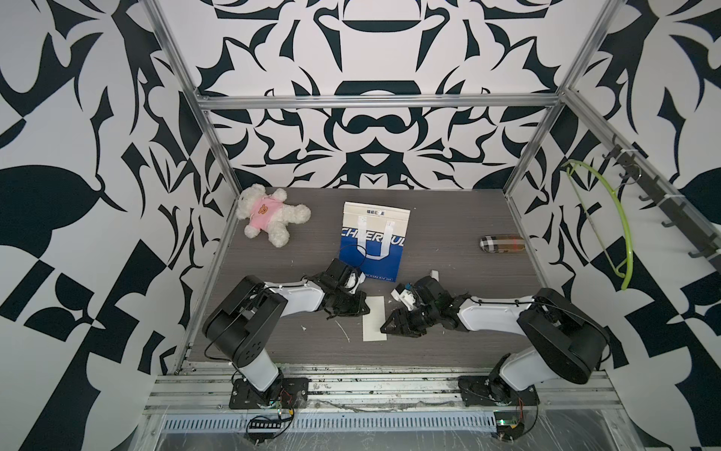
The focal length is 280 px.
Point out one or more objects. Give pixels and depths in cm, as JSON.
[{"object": "green clothes hanger", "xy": [617, 270], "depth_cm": 71.2}, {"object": "black electronics board", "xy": [257, 424], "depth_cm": 73.6}]
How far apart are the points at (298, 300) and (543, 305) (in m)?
0.460
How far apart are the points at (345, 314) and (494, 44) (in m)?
0.898
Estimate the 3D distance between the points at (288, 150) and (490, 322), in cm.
90.9
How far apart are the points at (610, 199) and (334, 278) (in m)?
0.730
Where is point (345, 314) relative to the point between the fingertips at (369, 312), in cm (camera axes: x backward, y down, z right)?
6.7, -1.4, -7.1
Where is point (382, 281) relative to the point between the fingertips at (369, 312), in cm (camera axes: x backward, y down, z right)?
-4.1, -8.7, 4.3
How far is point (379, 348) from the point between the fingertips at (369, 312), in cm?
10.8
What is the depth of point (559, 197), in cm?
97.4
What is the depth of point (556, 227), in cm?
97.6
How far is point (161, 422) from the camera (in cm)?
71.1
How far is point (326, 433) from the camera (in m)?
0.699
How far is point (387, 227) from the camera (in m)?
0.842
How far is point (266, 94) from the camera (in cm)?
94.0
